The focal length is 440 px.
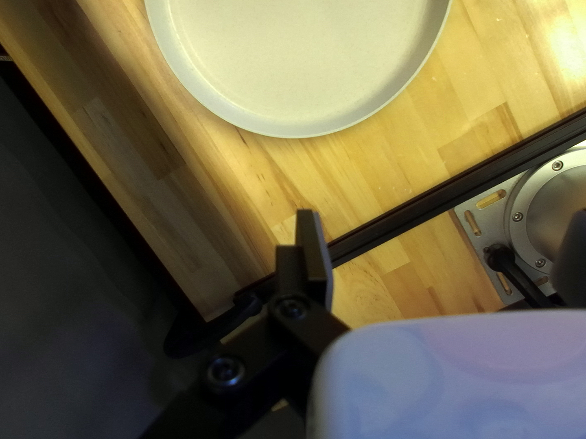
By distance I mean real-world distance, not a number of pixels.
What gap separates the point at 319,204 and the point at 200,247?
0.13 m

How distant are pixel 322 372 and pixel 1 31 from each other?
451 mm

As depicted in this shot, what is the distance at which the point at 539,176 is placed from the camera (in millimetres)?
408

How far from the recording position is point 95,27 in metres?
0.38

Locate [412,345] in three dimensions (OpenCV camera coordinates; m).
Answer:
(0.020, 0.022, 0.075)

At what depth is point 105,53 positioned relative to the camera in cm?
38.6

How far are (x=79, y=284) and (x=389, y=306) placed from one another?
0.33 m

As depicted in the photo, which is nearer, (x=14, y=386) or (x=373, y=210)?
(x=14, y=386)

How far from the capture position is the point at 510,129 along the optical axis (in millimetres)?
410

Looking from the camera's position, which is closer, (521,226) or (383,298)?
(521,226)

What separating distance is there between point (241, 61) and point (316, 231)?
0.980 feet

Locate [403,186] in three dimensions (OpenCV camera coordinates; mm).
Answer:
(106, -32, 426)

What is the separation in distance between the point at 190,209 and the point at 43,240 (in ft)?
0.52

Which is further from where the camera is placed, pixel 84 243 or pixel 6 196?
pixel 84 243

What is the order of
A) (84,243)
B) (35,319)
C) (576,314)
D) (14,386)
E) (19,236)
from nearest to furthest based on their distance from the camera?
1. (576,314)
2. (14,386)
3. (35,319)
4. (19,236)
5. (84,243)

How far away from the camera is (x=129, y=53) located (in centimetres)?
38.6

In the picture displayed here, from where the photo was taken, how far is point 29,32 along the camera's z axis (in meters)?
0.38

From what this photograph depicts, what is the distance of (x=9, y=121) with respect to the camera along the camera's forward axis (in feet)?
1.55

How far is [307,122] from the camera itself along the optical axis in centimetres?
40.1

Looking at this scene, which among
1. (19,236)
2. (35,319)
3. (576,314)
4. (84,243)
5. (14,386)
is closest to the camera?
(576,314)

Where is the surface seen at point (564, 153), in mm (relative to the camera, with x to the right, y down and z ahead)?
(239, -58, 403)

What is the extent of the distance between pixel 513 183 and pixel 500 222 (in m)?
0.04

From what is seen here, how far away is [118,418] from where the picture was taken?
0.40m
